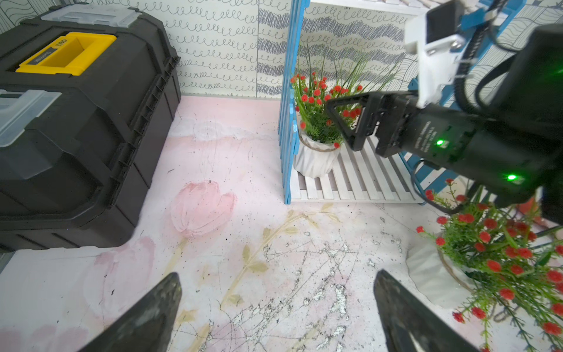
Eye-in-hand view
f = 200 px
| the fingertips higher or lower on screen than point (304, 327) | Higher. |
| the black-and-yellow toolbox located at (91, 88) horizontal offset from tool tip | 22.6 centimeters to the left. |
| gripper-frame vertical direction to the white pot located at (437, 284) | Down. |
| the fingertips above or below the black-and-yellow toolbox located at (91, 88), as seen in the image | Below. |
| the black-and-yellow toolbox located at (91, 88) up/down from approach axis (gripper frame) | 6.4 centimeters up. |
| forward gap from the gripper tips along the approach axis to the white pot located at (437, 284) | 12.0 centimeters. |
